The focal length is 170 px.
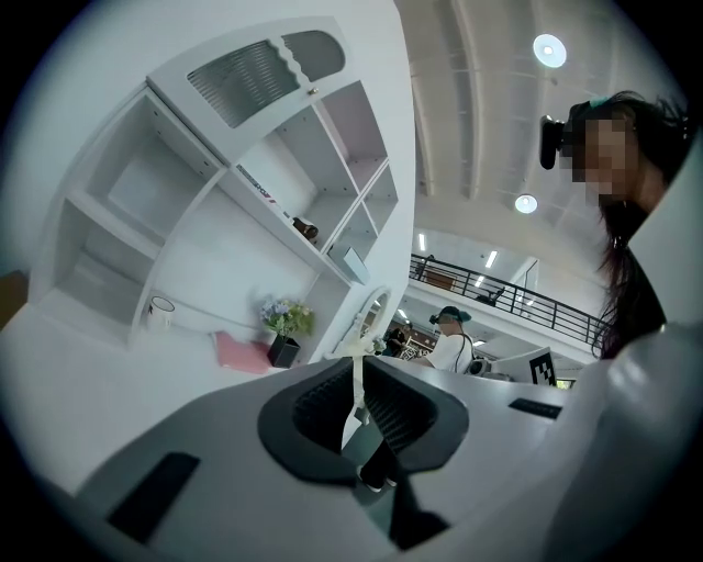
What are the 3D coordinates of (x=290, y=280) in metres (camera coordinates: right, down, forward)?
(-0.324, 0.009, 0.827)

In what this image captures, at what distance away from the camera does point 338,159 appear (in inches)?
21.03

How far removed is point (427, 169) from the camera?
4489 millimetres

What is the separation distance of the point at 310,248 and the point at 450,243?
634.0cm

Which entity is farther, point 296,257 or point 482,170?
point 482,170

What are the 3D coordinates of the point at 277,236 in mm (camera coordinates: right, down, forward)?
(-325, -182, 664)

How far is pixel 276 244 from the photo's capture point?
2.301 feet

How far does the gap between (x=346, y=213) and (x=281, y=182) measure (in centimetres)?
31.3

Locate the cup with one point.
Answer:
[162,311]

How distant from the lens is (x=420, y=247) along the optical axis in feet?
20.153

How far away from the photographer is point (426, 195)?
5372mm

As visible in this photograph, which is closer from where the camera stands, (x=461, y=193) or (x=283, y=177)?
(x=283, y=177)

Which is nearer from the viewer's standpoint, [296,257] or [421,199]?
[296,257]

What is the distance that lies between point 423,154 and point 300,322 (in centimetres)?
566.4

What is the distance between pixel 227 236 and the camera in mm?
527

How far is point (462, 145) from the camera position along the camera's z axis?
328.4 centimetres

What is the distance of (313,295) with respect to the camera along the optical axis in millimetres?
920

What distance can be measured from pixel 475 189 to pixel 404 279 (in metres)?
4.450
